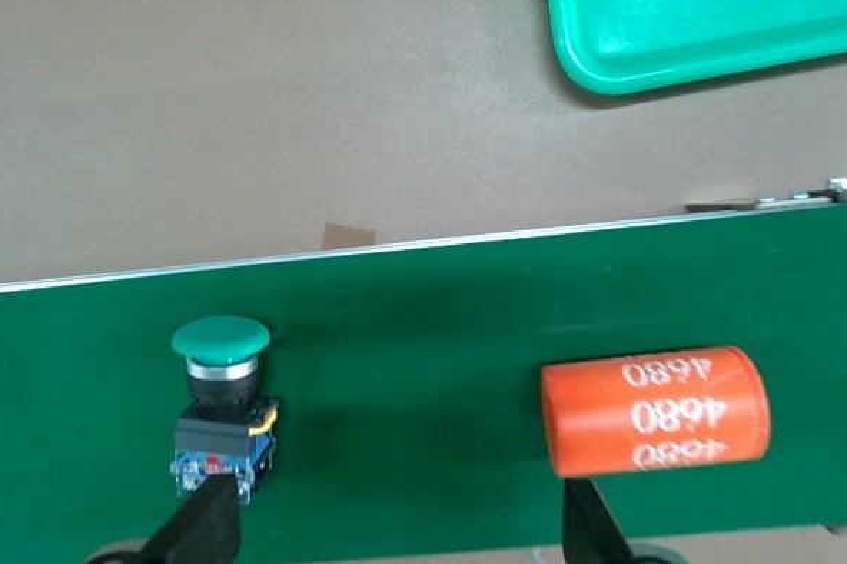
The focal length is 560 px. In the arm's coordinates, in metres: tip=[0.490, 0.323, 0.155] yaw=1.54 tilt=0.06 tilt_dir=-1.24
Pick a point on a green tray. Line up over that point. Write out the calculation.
Green tray: pixel (724, 30)
Where the gripper would land: (427, 397)
Error right in the picture ≈ 0.154 m
Error up in the picture ≈ 0.175 m
Picture right, in the arm's axes = (cos(yaw), sin(yaw)) = (cos(1.54), sin(1.54)) = (0.031, 1.000)
Picture up, in the arm's axes = (-sin(yaw), cos(yaw)) = (-1.000, 0.031)
Move = error right * picture right + error up * picture up = 0.154 * (0.031, 1.000) + 0.175 * (-1.000, 0.031) = (-0.170, 0.159) m
Target = tip + move = (0.490, 0.323) + (-0.170, 0.159) = (0.320, 0.482) m
Distance to move = sqrt((-0.170)^2 + 0.159^2) = 0.233 m
Lined up to begin with (within 0.02 m)? 0.233 >= 0.02, so no
